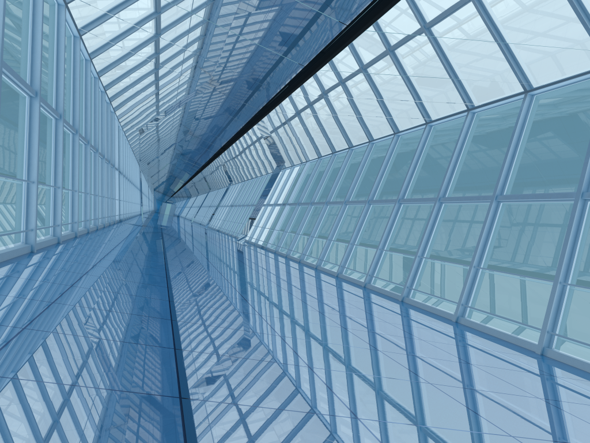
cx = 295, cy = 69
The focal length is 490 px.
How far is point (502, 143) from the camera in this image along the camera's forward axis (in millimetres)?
43502

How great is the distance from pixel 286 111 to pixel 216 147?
27.9 feet

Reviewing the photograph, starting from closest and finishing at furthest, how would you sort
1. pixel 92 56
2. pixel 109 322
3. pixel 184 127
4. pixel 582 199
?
pixel 109 322, pixel 582 199, pixel 92 56, pixel 184 127

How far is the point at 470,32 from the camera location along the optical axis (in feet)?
21.2

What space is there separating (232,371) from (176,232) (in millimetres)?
21525

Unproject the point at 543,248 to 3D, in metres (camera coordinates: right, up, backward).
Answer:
(21.17, -15.27, -41.54)

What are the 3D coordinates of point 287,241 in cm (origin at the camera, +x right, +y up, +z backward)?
(-56, -1250, -3535)

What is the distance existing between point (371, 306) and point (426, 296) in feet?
96.7

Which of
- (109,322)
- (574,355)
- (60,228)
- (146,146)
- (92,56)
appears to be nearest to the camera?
(109,322)

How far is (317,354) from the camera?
4.10 m

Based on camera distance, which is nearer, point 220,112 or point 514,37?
point 514,37

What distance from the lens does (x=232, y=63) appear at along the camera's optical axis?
9.46m

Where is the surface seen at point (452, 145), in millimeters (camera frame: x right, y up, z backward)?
(13116, -6369, -40751)

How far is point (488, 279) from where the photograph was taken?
38.0m

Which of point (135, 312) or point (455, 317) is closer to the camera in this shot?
point (135, 312)

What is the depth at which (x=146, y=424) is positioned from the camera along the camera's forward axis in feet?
7.12

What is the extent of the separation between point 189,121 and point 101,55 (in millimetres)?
4714

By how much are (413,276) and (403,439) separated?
8441mm

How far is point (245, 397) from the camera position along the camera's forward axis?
2747 mm

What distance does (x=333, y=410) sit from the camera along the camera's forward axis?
9.24 ft

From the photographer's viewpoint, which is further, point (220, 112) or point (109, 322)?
point (220, 112)

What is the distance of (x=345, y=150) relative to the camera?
19.8m

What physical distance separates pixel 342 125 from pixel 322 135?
82.4 inches
